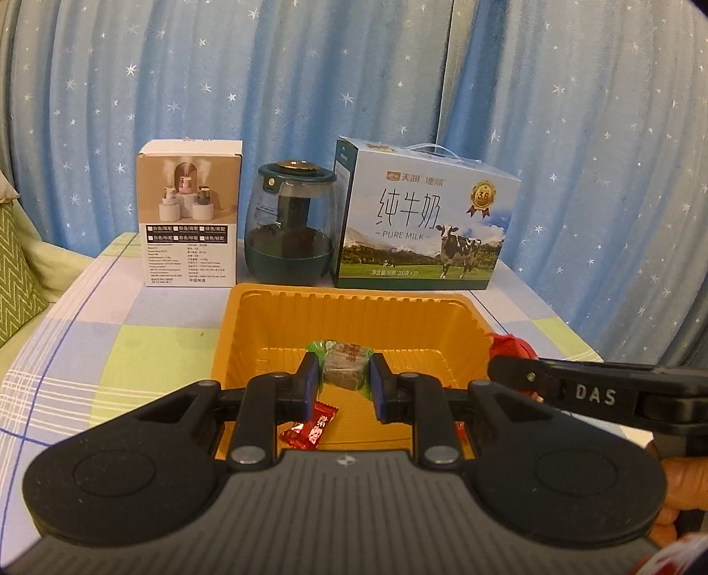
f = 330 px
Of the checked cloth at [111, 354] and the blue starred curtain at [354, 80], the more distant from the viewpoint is the blue starred curtain.
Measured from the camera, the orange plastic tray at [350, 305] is 348 mm away.
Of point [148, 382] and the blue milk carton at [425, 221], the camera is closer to point [148, 382].
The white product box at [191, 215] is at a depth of 371 mm.
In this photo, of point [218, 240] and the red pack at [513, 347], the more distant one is point [218, 240].
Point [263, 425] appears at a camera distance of 71 mm.
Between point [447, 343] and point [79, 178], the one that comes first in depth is point [447, 343].
